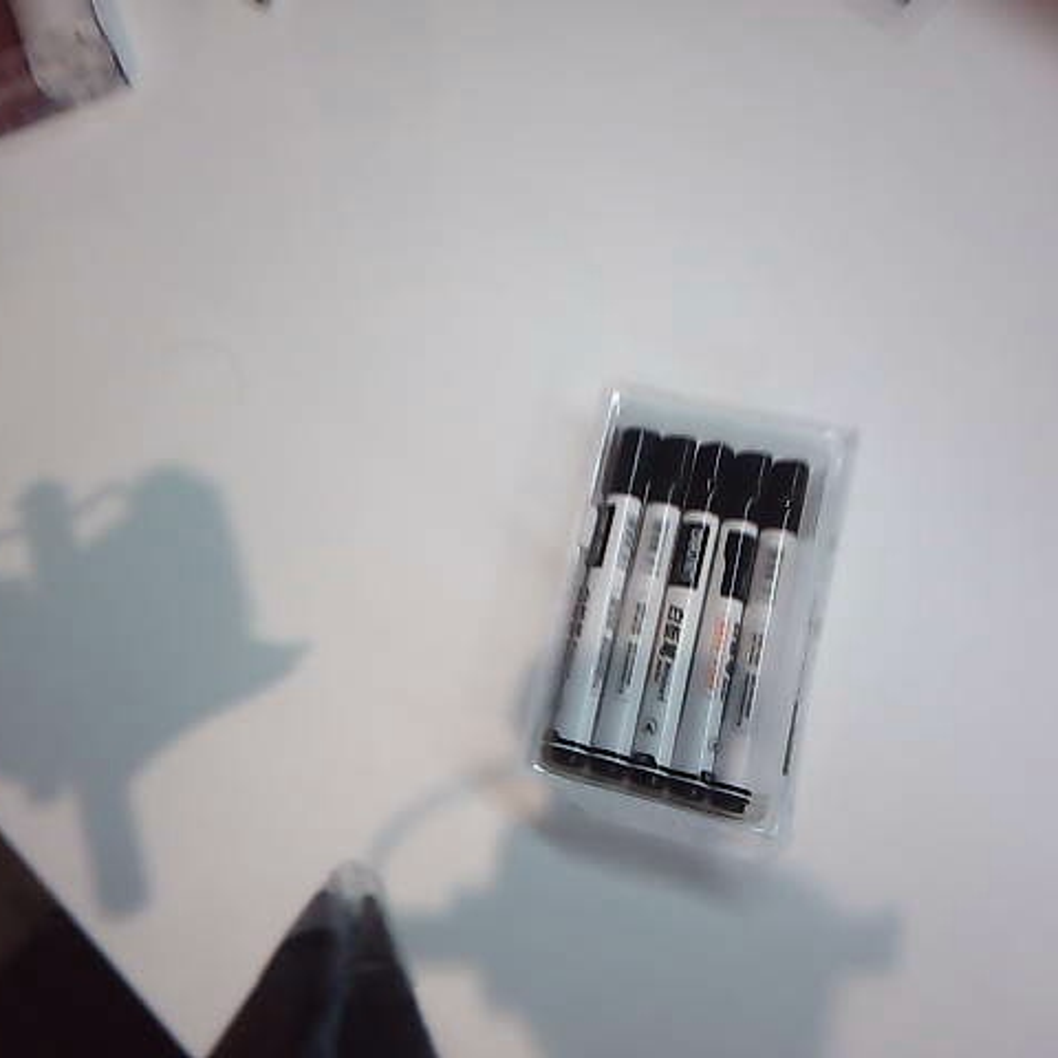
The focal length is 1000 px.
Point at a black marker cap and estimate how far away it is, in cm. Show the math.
Position in the image: (785, 490)
Opposite edges: (774, 527), (785, 462)
Span in pixels = √((785 − 774)² + (527 − 462)²) = 66 px
Actual span ≈ 2.7 cm
Depth = focal length × actual span / span in pixels = 1000 × 2.7 / 66 = 40.9 cm
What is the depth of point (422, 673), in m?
0.418
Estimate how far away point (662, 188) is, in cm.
46.4
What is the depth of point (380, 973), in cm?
8.4
